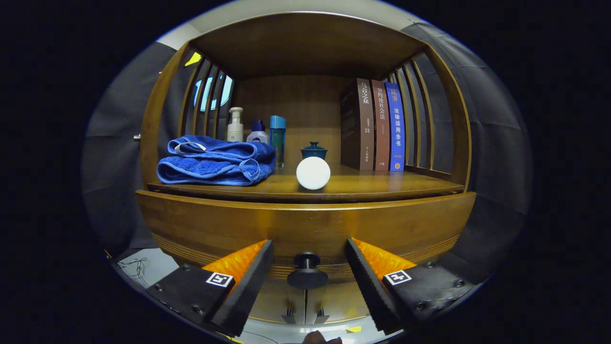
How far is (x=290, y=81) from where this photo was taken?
439mm

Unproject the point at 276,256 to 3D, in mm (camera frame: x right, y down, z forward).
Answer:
(-33, 91, 137)

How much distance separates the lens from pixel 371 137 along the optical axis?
0.329 metres

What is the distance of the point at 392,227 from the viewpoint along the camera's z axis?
137 millimetres

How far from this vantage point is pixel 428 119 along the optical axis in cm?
23.8

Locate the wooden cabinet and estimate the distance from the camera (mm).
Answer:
(305, 224), 132 mm

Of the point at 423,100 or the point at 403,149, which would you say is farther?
the point at 403,149

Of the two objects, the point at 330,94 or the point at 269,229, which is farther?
the point at 330,94

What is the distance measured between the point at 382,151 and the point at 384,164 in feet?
0.117

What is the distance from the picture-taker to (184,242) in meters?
0.134

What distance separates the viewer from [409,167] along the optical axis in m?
0.332

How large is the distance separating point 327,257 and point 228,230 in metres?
0.103

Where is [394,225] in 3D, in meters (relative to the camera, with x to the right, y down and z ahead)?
(0.087, 0.055, 0.136)

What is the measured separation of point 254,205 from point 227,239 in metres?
0.055

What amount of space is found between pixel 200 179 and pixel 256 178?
7.9 centimetres

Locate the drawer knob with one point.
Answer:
(307,272)

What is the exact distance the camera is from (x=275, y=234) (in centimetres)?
13.3

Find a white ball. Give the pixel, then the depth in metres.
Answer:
[313,173], 0.159 metres

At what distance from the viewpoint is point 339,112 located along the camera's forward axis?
0.467 meters

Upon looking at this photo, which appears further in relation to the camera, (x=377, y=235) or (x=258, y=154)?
(x=258, y=154)
